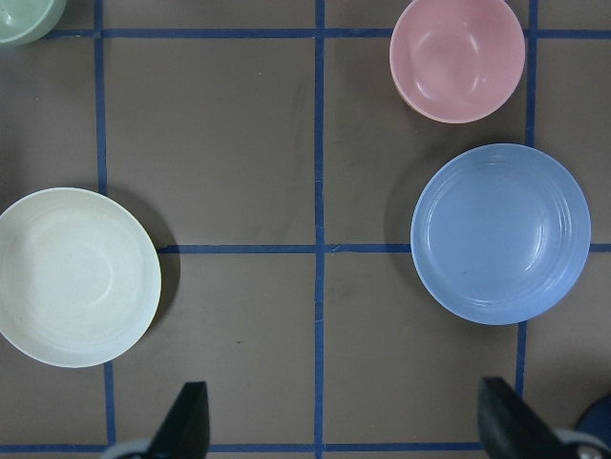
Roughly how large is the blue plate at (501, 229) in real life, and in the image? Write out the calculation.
True span ≈ 19.7 cm
Edges: (410, 234), (590, 234)
Span in the image = 590 − 410 = 180 px
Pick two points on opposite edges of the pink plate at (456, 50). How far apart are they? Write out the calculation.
True span ≈ 13.3 cm
Edges: (390, 61), (523, 61)
Span in the image = 523 − 390 = 133 px
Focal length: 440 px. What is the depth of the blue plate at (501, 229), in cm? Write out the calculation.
Depth = focal length × true span ÷ span in the image = 440 × 19.7 ÷ 180 = 48.2 cm
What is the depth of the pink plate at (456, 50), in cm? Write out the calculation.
Depth = focal length × true span ÷ span in the image = 440 × 13.3 ÷ 133 = 44.0 cm
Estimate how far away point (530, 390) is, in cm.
52.8
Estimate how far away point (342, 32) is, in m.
0.49
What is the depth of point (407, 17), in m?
0.45
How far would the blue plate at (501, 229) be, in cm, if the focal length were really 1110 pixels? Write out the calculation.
Depth = focal length × true span ÷ span in the image = 1110 × 19.7 ÷ 180 = 121.5 cm
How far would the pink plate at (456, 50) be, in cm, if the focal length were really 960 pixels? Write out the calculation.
Depth = focal length × true span ÷ span in the image = 960 × 13.3 ÷ 133 = 96.0 cm
